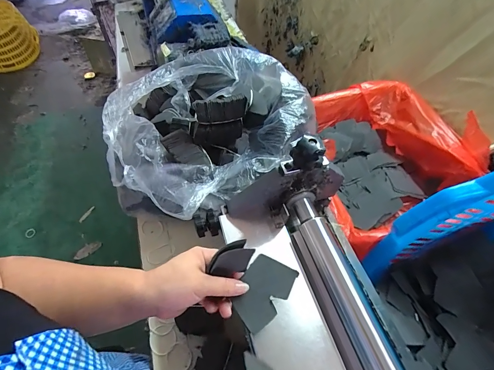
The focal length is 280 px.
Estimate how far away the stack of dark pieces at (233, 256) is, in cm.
33.5
